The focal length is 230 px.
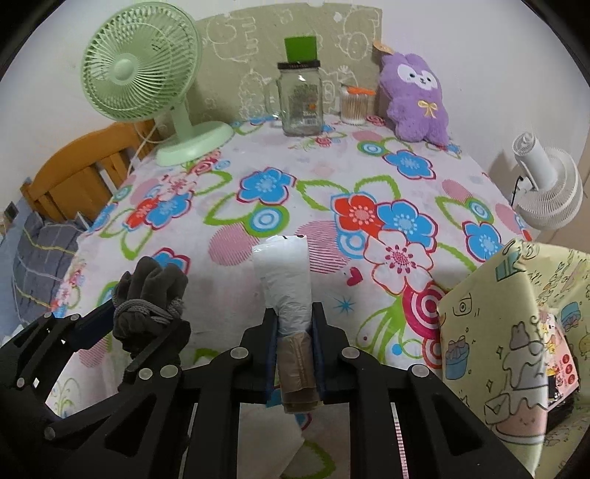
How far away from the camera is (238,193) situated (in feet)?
0.89

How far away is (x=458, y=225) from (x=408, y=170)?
11.5 centimetres

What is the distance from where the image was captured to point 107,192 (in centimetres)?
57.8

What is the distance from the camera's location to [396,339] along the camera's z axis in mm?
149

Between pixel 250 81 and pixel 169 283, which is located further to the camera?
pixel 250 81

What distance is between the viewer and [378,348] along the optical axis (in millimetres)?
147

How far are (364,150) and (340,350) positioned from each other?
0.33 meters

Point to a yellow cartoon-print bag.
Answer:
(516,332)

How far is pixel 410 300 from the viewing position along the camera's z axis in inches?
6.56

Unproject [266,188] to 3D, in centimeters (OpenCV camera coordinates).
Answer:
(-3.3, -7.8, 27.2)

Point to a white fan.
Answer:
(545,184)

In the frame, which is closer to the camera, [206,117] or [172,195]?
[172,195]

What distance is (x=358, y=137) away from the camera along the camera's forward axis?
353mm

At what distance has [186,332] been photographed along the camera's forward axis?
0.12 meters

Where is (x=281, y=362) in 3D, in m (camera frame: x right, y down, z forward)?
(-0.005, 0.050, 0.095)

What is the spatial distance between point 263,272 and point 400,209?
0.19 m

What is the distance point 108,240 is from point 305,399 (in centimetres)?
32.6

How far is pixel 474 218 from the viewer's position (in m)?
0.22

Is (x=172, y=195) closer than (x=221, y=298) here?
No

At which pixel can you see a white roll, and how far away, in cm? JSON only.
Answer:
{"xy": [285, 280], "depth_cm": 10.9}
